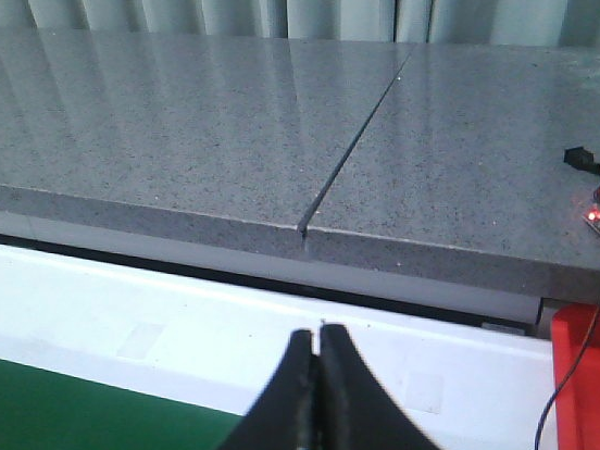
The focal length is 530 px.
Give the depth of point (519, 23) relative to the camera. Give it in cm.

It's about 97.6 cm away.

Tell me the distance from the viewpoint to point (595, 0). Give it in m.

Somewhere near 0.935 m.

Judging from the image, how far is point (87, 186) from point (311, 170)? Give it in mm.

Roughly 249 mm.

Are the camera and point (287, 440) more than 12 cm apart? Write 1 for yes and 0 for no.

0

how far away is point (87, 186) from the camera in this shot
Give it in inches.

Around 23.8 in.

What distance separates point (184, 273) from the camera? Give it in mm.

Roughly 623 mm.

